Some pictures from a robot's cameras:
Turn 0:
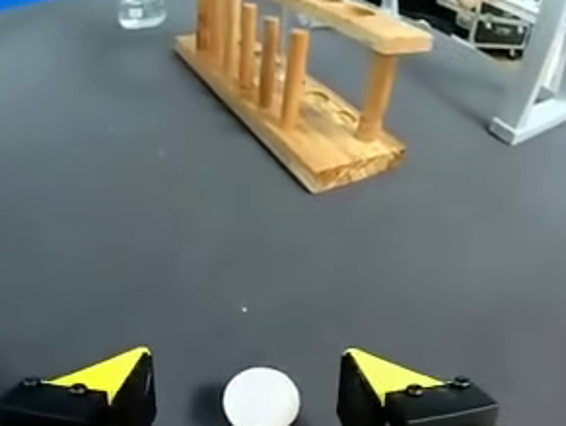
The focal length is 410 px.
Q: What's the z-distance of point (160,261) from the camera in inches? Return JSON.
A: {"result_in": 6.9}
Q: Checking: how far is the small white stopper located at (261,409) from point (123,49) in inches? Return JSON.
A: {"result_in": 15.0}
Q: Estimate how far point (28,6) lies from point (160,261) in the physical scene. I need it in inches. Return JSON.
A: {"result_in": 26.3}
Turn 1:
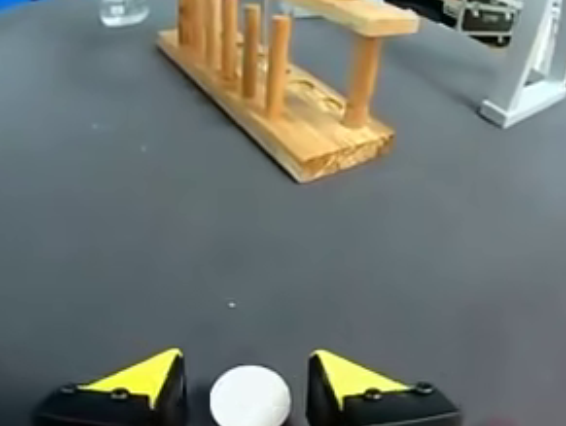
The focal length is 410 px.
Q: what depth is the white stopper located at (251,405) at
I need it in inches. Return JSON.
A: {"result_in": 3.9}
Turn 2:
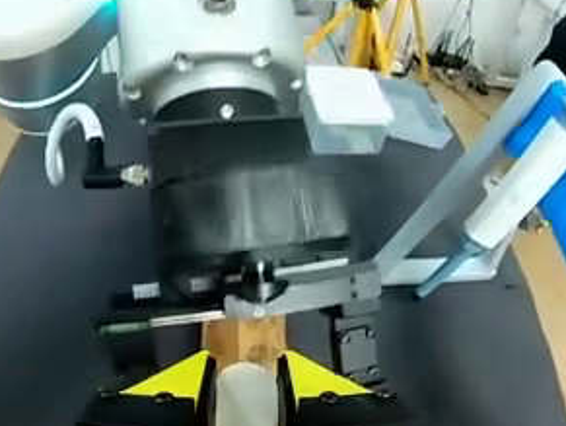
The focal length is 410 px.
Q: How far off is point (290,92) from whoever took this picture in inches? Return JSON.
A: {"result_in": 7.9}
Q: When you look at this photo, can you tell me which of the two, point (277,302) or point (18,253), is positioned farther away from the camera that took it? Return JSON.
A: {"result": "point (18,253)"}
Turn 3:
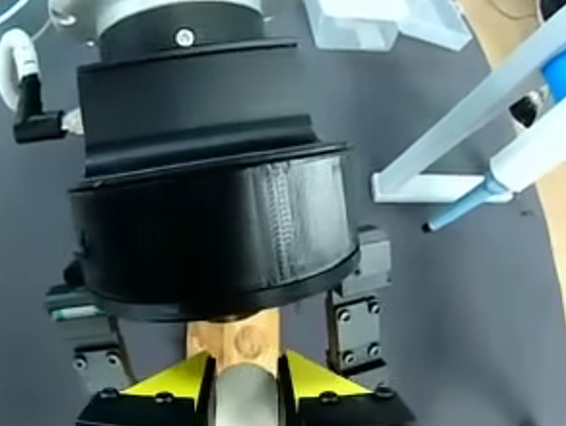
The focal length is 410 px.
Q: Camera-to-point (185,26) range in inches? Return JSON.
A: {"result_in": 4.4}
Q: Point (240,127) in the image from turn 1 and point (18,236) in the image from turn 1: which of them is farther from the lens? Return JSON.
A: {"result": "point (240,127) in the image from turn 1"}
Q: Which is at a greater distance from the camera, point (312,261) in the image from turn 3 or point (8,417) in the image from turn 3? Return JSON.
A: {"result": "point (8,417) in the image from turn 3"}
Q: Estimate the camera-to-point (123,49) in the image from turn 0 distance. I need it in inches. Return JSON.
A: {"result_in": 14.6}
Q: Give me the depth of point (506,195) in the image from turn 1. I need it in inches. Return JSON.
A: {"result_in": 8.6}
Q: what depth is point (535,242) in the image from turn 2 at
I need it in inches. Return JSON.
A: {"result_in": 60.9}
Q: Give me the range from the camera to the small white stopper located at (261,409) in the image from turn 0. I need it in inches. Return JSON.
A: {"result_in": 4.1}
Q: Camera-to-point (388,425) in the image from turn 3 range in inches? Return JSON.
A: {"result_in": 3.5}
